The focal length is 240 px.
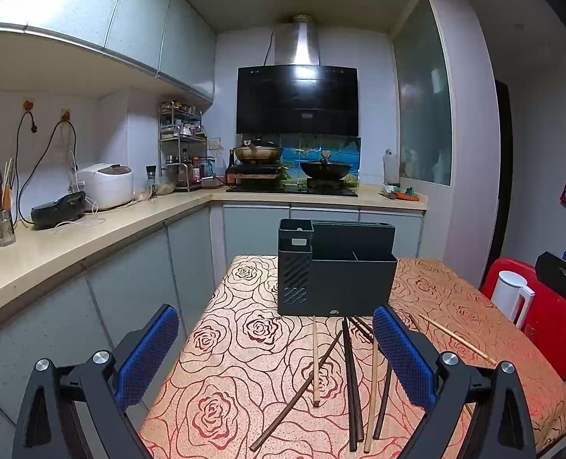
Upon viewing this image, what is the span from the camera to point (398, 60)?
1.334m

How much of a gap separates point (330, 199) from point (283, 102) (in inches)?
31.80

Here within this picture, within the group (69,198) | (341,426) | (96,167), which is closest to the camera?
(341,426)

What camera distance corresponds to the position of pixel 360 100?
1.546 m

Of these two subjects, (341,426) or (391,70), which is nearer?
(341,426)

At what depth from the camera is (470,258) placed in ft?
3.047

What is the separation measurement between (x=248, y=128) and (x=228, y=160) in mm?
300

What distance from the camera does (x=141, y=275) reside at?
27.85 inches

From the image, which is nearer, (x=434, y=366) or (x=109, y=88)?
(x=434, y=366)

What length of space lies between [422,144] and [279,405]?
145.1 cm

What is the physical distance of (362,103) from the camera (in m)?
1.552

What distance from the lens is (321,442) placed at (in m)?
0.180

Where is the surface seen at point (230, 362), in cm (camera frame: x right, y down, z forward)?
(-7.4, 18.9, 30.2)

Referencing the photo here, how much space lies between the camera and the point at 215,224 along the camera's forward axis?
1.323m

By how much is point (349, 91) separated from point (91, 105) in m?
1.632

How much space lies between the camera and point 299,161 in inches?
67.70

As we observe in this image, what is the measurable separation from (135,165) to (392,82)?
1.850 metres

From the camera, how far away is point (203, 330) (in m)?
0.368

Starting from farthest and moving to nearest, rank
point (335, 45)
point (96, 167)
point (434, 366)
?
point (335, 45), point (96, 167), point (434, 366)

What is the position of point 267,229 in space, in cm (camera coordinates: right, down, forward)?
(-8.2, -0.2, 129.7)

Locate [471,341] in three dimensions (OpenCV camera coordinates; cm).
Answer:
(34.3, 19.4, 30.3)

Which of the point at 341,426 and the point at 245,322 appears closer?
the point at 341,426

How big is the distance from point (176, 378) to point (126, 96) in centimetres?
134.8
